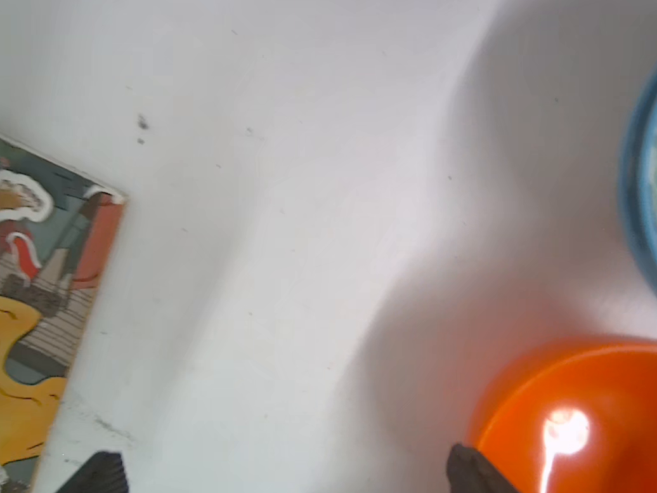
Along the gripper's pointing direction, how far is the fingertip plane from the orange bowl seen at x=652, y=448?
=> roughly 55 mm
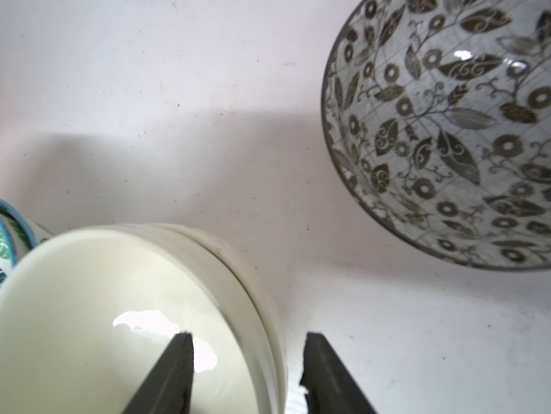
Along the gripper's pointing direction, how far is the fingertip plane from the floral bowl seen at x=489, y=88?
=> roughly 89 mm
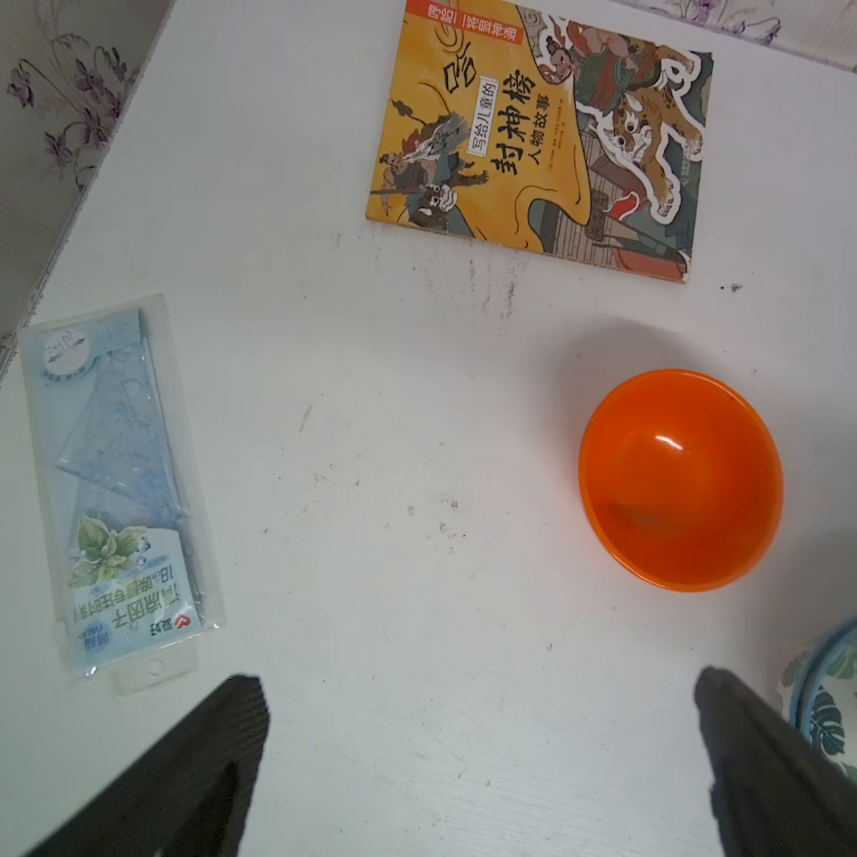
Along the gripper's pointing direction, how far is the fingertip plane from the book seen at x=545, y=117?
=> roughly 342 mm
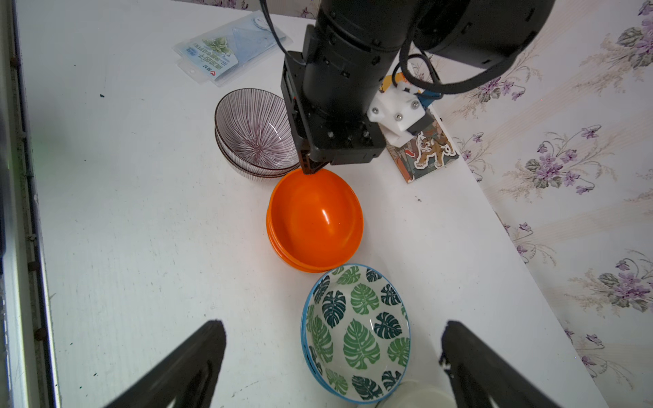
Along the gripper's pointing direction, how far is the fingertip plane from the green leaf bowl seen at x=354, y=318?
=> roughly 133 mm
